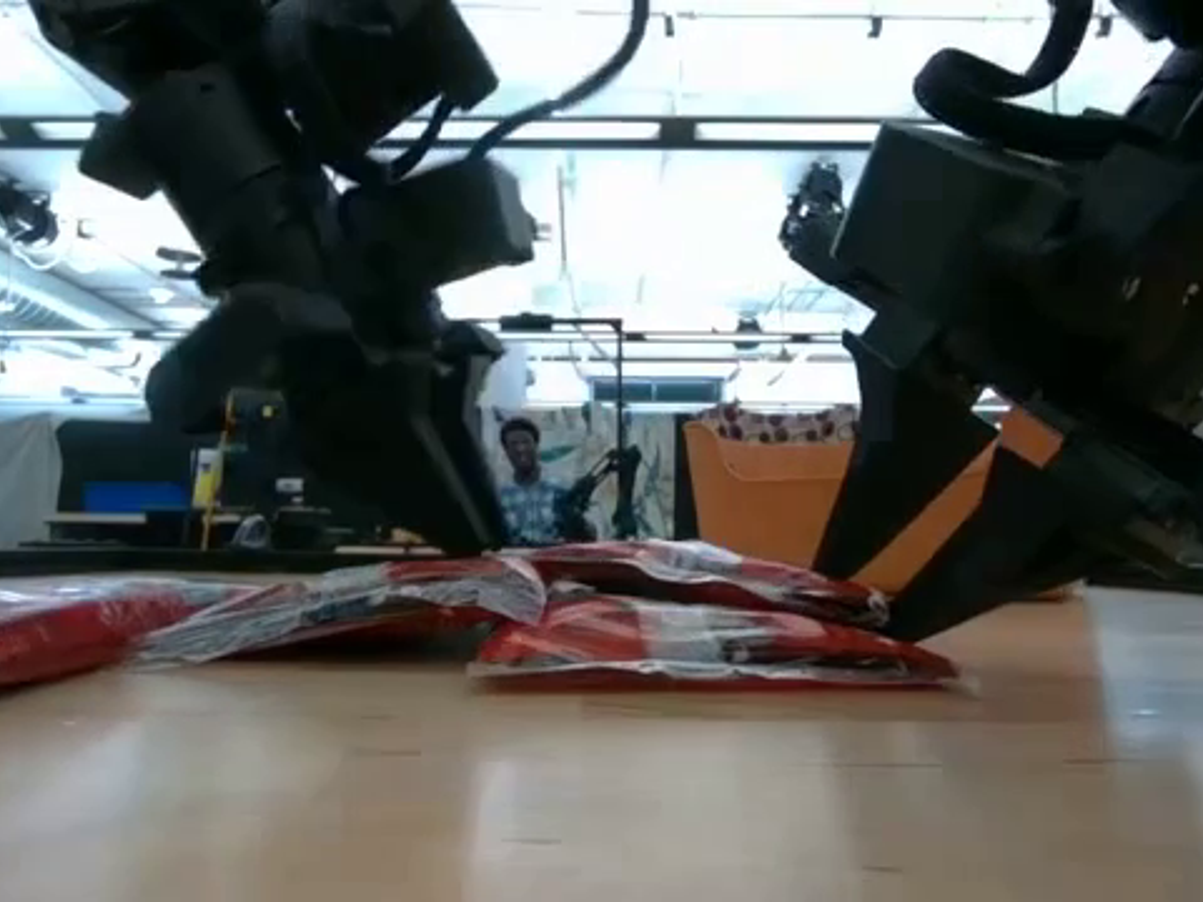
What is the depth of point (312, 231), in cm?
28.9
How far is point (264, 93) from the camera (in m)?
0.31
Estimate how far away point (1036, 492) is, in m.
0.19
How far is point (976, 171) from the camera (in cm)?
16.9
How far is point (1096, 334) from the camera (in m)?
0.15
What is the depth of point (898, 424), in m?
0.24
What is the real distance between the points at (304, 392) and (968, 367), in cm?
20.3
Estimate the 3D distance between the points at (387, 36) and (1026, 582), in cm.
26.9
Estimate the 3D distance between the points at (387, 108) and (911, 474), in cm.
22.5
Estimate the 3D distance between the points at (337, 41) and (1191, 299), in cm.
26.5
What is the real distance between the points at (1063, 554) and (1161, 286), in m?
0.09
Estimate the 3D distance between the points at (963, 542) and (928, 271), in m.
0.08
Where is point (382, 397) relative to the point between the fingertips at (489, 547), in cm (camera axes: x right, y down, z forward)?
-3.2, -5.4, -3.3
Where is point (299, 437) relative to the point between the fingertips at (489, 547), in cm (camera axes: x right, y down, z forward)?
-5.7, -4.1, -4.0
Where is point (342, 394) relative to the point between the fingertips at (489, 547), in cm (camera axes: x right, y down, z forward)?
-4.2, -5.4, -4.5
